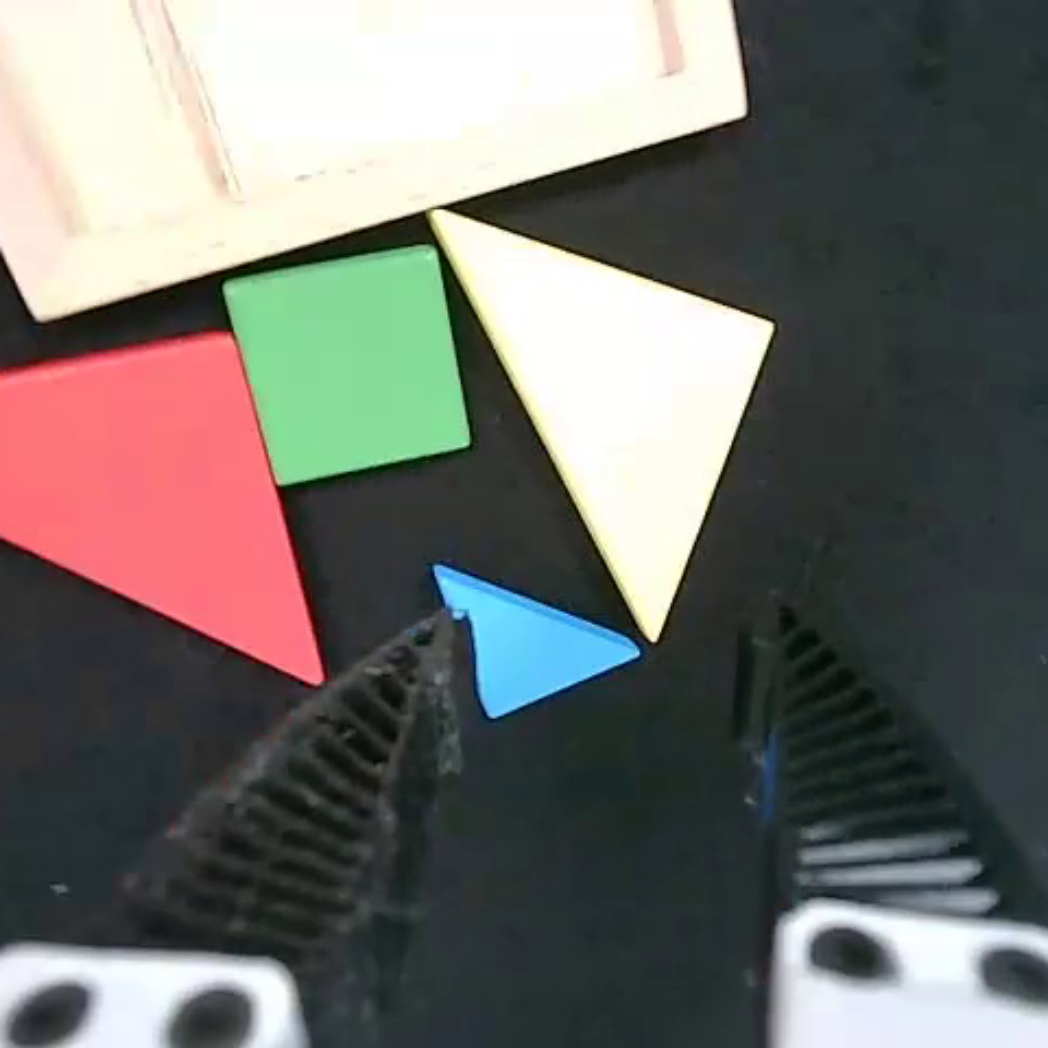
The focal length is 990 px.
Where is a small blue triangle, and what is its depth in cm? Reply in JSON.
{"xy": [527, 647], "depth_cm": 19.7}
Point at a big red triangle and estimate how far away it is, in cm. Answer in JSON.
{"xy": [110, 492], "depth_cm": 16.6}
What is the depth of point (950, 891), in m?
0.09
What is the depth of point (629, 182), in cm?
17.9
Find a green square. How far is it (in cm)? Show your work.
Position in the image: (350, 361)
Endpoints: (328, 261), (368, 467)
Span in the image = sqrt((368 - 328)**2 + (467 - 261)**2) = 210 px
True span ~ 3.6 cm
Distance from the camera = focal length * true span / span in the image = 990 * 3.6 / 210 = 17.0 cm
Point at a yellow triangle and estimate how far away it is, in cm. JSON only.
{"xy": [621, 394], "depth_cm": 18.7}
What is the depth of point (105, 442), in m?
0.16
